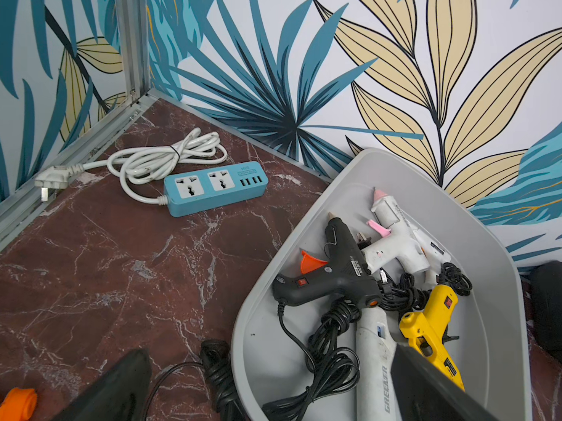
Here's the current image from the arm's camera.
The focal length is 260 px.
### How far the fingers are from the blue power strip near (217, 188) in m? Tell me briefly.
roughly 0.312m

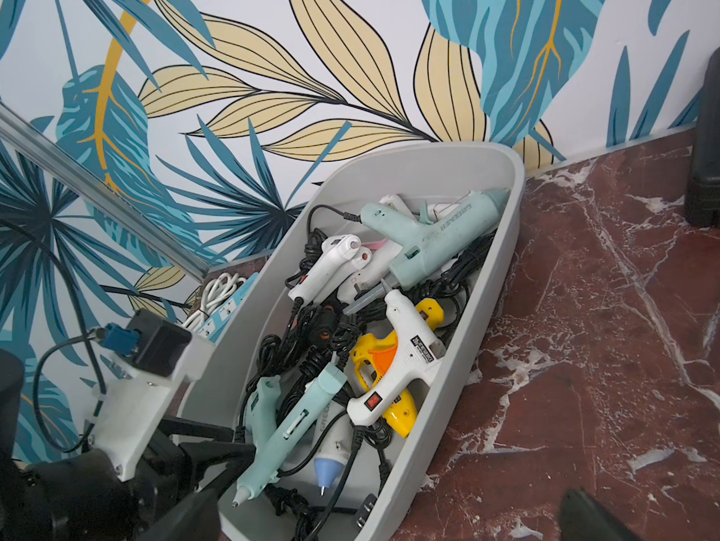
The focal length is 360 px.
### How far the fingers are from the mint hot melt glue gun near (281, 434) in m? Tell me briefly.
roughly 0.289m

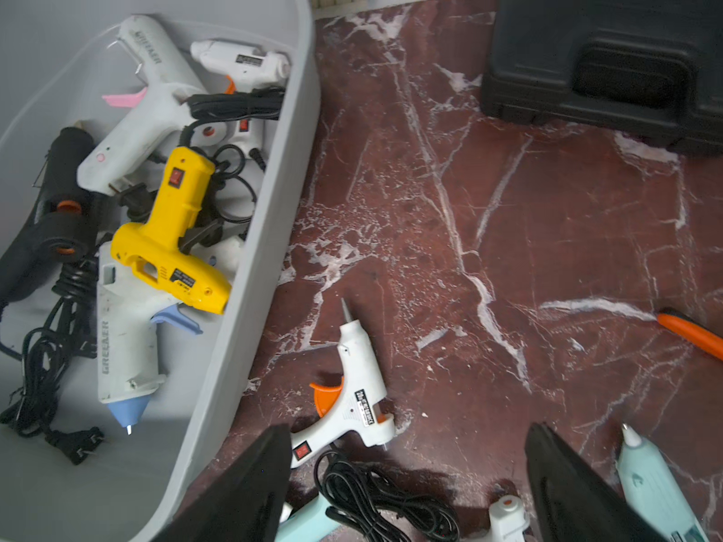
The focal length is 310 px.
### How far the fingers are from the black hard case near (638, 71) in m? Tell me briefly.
roughly 0.322m

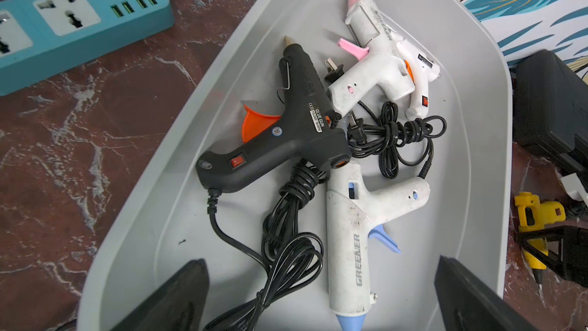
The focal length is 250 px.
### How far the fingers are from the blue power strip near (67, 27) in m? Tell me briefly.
roughly 0.278m

